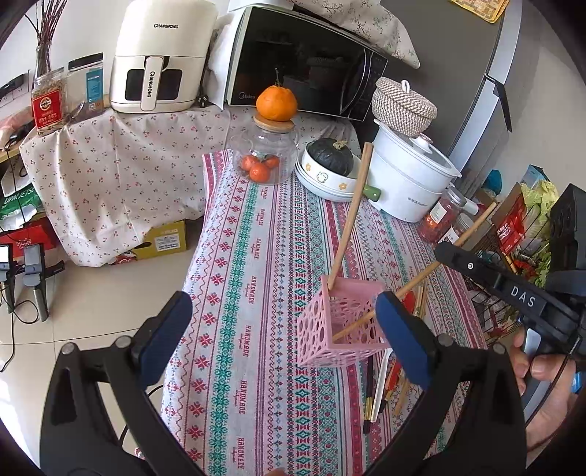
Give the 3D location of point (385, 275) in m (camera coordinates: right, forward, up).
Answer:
(0.184, 0.369, -0.081)

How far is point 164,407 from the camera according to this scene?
0.15 meters

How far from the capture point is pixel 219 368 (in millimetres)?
206

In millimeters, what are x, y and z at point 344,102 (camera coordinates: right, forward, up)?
(180, 563, 373)

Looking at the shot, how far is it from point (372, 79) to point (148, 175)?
0.67m

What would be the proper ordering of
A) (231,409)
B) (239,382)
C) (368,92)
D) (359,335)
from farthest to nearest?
(368,92) → (359,335) → (239,382) → (231,409)

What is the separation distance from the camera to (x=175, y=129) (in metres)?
0.45

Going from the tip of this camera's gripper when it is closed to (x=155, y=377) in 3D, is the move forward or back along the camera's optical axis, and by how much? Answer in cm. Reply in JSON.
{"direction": "back", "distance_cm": 6.7}

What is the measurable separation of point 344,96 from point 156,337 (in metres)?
0.68

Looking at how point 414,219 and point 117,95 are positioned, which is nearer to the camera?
point 117,95

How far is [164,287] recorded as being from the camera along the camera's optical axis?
55.3 cm

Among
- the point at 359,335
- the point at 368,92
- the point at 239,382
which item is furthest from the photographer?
the point at 368,92

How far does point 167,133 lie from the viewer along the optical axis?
440 mm

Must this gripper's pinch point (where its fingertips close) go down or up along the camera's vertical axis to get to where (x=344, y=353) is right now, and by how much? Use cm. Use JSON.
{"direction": "down", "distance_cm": 8.8}

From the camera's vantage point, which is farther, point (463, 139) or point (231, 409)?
point (463, 139)

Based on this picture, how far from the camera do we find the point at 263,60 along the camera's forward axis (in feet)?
1.24

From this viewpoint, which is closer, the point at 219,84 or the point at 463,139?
the point at 219,84

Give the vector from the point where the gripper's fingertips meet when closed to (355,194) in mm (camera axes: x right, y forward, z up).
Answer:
(50, 16, 59)

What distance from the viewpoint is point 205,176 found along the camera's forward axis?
0.54 meters

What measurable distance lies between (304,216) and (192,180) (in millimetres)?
343

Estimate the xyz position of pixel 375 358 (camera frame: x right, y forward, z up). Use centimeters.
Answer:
(12.8, 25.5, -17.7)

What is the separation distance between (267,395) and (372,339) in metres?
0.13

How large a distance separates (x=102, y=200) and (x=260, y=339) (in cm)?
50.2

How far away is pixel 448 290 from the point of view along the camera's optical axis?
1.243 feet

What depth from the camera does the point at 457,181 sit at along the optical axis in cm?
57.3

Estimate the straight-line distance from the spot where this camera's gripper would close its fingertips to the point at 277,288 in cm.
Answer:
17.6

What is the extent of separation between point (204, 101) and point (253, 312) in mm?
502
